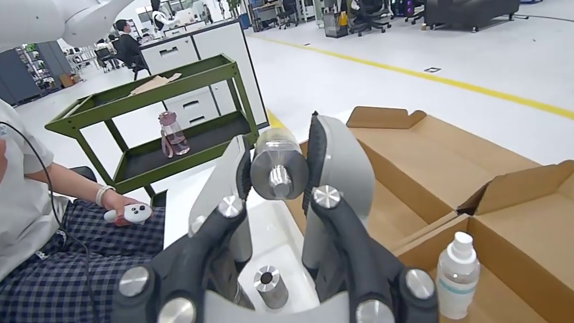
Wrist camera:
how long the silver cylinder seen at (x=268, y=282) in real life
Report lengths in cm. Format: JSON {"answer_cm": 6.3}
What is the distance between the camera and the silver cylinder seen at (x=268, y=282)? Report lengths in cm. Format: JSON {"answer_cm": 37.2}
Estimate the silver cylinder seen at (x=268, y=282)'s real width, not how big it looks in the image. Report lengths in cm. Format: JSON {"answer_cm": 3.5}
